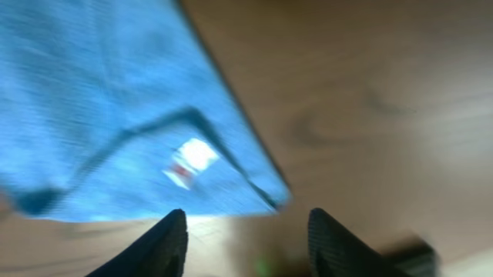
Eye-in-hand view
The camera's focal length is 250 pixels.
Query: If this photo were printed as a transparency, would the cloth located at [115, 95] appear on the right or left when viewed face-down?
(A) left (B) right
Result: B
Query: Suppose a robot must pull the cloth located at [115, 95], not push it, so it lines up with the image centre. Which side of the cloth located at [115, 95] should the gripper hold, right or left?
(A) left (B) right
Result: B
